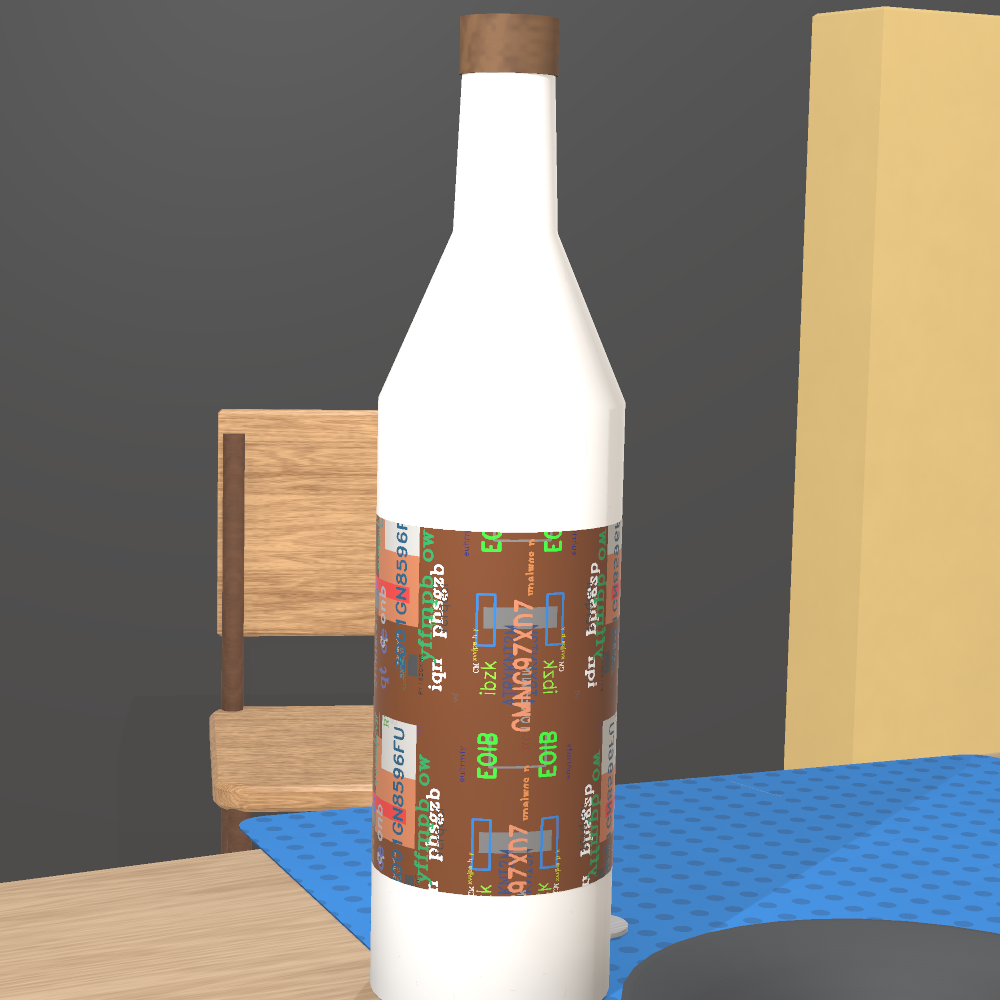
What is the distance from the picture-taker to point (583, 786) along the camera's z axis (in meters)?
0.673

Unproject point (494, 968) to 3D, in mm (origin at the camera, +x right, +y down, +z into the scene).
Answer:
(-2, 141, 669)

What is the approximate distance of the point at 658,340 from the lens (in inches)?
121.27

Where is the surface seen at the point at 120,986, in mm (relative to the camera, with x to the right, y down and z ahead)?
(-119, 153, 700)

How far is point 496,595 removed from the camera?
2.147 feet

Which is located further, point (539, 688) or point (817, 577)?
point (817, 577)

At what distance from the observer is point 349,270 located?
9.869 feet

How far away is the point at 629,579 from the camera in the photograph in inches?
122.77

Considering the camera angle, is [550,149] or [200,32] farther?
[200,32]

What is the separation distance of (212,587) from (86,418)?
28.5 cm

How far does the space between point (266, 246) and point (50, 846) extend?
0.872 m

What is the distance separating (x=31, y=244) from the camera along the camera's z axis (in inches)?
115.93

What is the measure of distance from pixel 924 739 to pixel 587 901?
7.598 feet

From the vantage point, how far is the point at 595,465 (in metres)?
0.662

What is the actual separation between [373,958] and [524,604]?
0.129 metres

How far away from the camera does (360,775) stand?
8.422 feet
